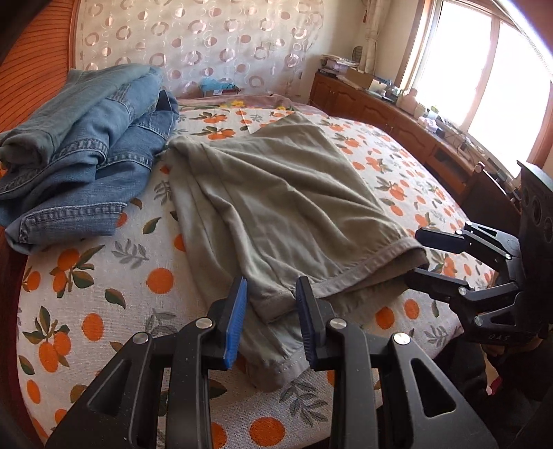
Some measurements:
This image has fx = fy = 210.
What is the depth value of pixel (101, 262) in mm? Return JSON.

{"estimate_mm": 130}

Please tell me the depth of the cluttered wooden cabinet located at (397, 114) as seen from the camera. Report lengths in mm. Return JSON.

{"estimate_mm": 1174}

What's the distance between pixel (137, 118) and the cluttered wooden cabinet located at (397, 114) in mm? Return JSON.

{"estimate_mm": 1619}

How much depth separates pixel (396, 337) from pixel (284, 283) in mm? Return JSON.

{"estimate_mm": 75}

